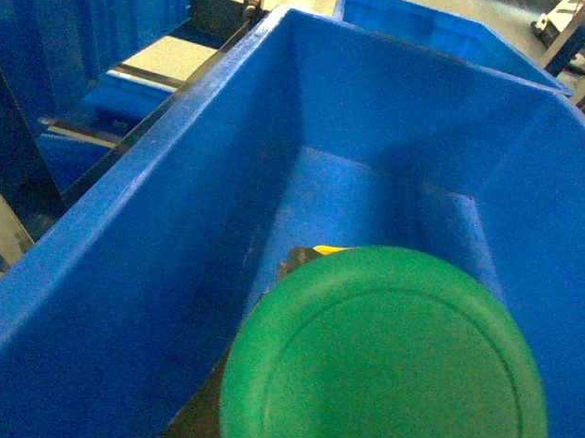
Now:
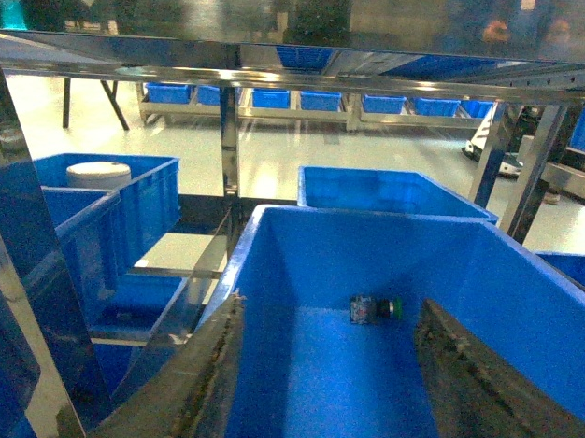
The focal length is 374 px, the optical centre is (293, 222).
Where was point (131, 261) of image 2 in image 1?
[121, 55]
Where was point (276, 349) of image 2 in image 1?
[269, 183]
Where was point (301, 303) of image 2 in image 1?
[308, 141]
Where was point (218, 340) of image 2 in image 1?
on the gripper
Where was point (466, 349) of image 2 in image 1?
on the gripper
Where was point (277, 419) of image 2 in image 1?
[255, 252]
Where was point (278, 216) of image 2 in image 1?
[304, 23]
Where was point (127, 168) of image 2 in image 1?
out of view
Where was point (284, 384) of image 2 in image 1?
[271, 220]
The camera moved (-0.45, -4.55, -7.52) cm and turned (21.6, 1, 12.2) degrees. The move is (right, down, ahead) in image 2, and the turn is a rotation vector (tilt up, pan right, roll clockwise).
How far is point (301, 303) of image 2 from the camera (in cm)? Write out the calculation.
Match in image 1: (308, 141)
Lens distortion: small
Without the rotation = (308, 141) rotated by (-21.6, -1, -12.2) degrees = (299, 282)
Shift in y = 282 - 303 = -21 px
Pixels from centre = 282 - 222 = 60 px
Depth = (focal length · move down - pixels from centre · move ahead) / shift = (374 · (-4.55) - 60 · (-7.52)) / (-21) = (-1701.7 - (-451.2)) / (-21) = -1250.5 / (-21) = 59.5 cm
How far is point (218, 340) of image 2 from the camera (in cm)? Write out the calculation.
Match in image 1: it moves with the camera, so can't triangulate
Estimated depth ≈ 8.1 cm
